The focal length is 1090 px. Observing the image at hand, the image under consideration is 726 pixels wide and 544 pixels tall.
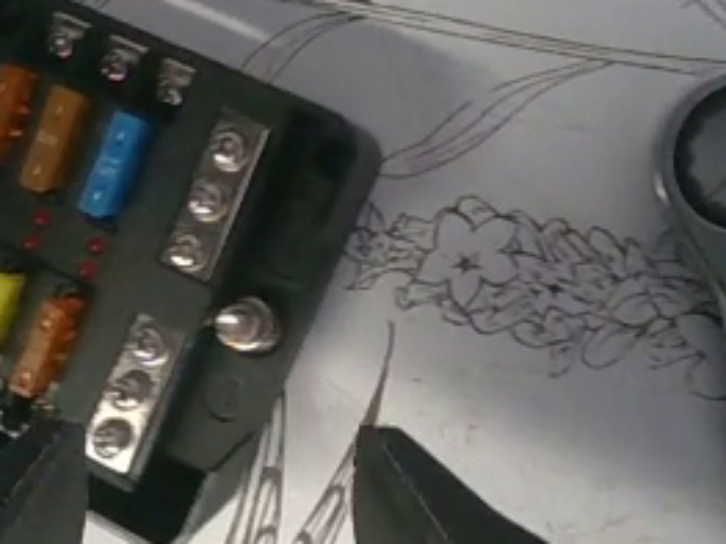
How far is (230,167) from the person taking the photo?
0.621 feet

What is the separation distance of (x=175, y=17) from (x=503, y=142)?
0.07 meters

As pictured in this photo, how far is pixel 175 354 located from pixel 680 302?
0.09 m

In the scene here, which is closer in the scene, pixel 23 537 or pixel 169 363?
pixel 23 537

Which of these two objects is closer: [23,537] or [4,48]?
[23,537]

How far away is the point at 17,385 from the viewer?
0.20 m

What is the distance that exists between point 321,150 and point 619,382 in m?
0.07

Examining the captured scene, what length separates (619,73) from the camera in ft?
0.68

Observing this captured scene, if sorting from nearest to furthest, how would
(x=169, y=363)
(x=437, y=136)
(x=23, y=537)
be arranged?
(x=23, y=537)
(x=169, y=363)
(x=437, y=136)

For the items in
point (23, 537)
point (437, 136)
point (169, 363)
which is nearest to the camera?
point (23, 537)

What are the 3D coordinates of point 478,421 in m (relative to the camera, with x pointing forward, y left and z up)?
(0.215, -0.022, -0.029)

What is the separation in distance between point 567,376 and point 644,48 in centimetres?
6.2

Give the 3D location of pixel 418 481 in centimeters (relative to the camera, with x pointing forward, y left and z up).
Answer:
(11.8, -0.6, -2.3)

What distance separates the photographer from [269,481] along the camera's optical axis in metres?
0.22

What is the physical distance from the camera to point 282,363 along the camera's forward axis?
202 mm

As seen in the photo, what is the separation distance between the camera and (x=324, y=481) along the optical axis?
8.67 inches

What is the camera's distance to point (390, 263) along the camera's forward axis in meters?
0.22

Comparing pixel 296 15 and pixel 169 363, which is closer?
pixel 169 363

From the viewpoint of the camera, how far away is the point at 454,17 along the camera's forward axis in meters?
0.21

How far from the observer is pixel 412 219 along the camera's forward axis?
0.21 meters

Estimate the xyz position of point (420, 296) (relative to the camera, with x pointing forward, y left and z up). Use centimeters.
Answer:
(21.6, -1.1, -0.5)

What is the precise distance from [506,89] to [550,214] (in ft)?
0.08
